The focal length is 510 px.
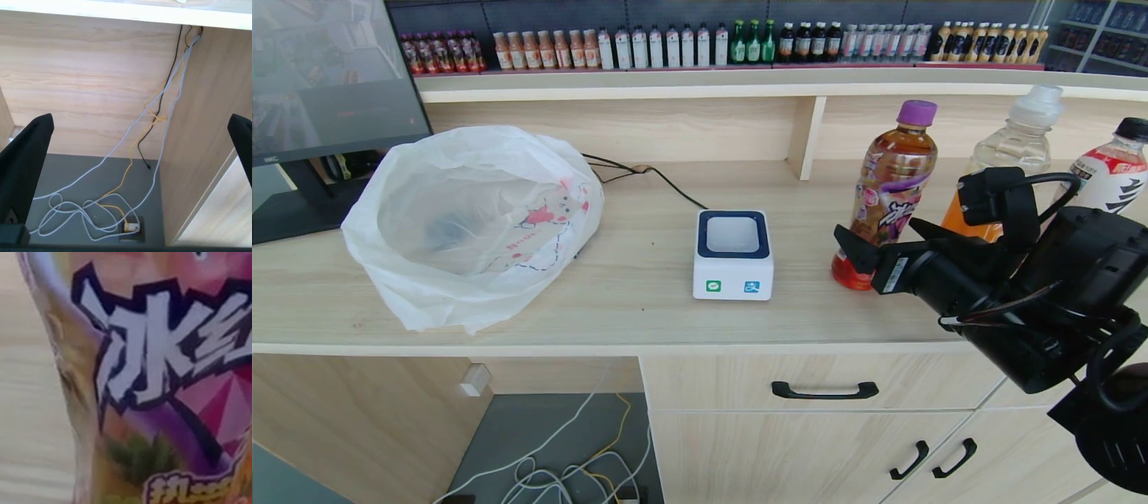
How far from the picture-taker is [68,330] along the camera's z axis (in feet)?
0.296

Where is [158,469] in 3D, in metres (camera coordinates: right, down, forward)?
(0.007, 0.020, 0.111)

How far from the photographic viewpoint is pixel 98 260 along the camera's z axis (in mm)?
76

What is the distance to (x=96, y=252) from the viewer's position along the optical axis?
75mm

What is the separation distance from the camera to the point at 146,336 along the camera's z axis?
3.28 inches

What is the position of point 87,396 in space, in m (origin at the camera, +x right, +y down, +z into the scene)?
(-0.008, 0.004, 0.101)

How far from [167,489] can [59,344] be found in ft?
0.142

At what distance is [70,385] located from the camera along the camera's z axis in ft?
0.347

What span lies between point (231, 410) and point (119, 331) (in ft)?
0.099

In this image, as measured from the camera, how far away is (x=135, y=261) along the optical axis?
7.4 cm

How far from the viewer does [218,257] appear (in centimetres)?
7.3

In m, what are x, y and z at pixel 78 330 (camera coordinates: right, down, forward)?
(-0.008, -0.008, 0.088)

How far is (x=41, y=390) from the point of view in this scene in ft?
0.884

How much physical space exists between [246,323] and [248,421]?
0.028 metres

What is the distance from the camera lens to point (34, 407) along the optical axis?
261 mm
